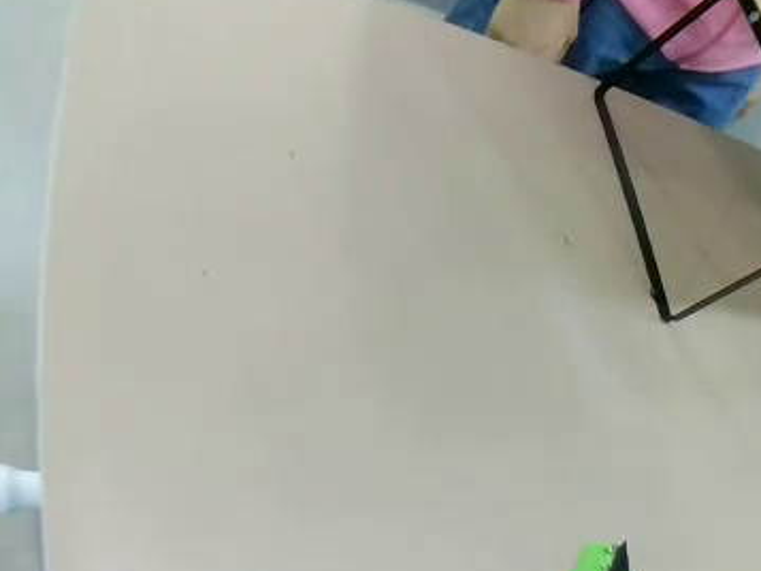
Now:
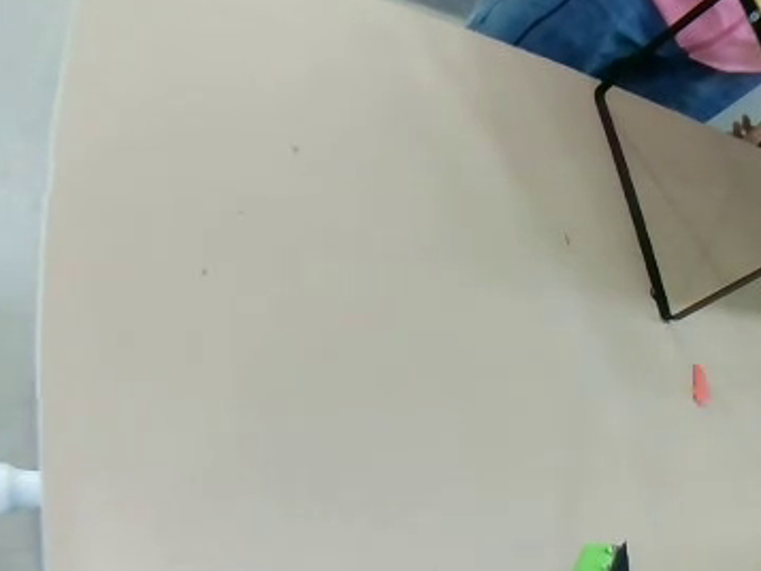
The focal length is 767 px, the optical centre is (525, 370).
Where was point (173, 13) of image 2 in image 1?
[173, 16]
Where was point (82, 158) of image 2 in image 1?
[82, 160]
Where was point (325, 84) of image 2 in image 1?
[324, 86]
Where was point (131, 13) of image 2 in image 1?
[131, 16]
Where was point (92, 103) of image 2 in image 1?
[92, 105]
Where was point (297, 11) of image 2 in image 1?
[297, 13]
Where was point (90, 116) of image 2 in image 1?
[90, 118]
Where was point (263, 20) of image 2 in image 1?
[263, 22]
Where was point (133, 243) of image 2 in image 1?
[133, 245]
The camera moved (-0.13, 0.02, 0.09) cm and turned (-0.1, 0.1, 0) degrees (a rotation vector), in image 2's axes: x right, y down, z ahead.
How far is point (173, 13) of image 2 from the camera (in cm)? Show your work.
Same point in image 1: (173, 16)
Lens distortion: too large to triangulate
Estimated depth ≈ 42.1 cm
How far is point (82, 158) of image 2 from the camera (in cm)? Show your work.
Same point in image 1: (82, 160)
Lens distortion: too large to triangulate
Estimated depth ≈ 34.4 cm
